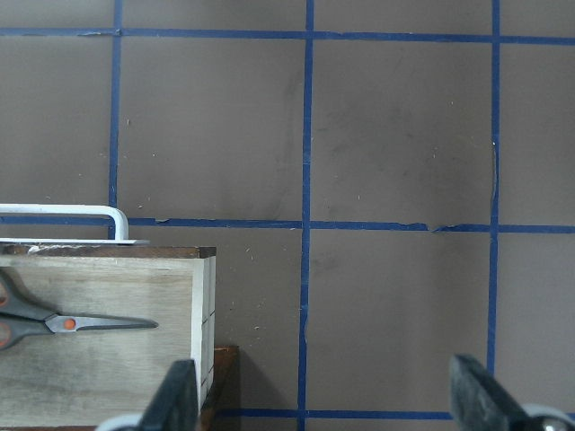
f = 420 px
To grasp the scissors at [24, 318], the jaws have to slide left.
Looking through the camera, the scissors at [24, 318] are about 39.2 centimetres away.
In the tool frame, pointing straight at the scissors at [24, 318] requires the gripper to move down.
